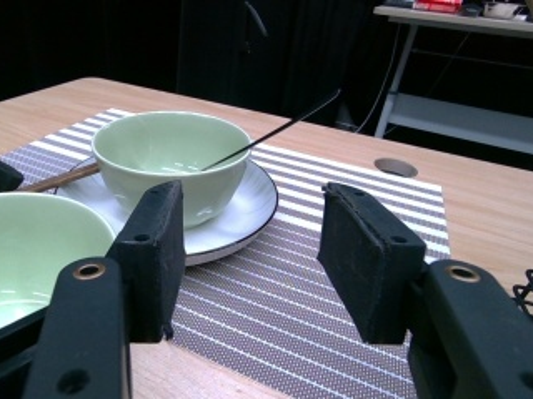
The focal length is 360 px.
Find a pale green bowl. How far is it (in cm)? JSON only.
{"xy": [155, 147], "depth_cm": 33.3}
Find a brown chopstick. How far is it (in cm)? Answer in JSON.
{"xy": [80, 172], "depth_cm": 31.1}
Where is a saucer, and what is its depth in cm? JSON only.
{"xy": [250, 216], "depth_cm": 30.5}
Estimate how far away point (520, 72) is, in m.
1.565
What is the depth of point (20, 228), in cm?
18.3
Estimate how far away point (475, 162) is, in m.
0.458
